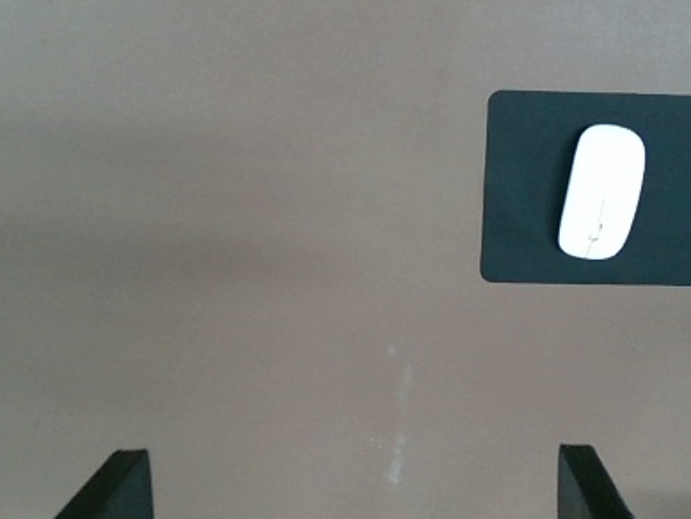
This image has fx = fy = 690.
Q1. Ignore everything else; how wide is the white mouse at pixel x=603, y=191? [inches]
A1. 2.3 inches

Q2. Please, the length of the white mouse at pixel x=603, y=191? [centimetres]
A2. Looks like 10.9 centimetres.

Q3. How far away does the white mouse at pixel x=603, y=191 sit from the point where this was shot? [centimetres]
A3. Maybe 55.5 centimetres.

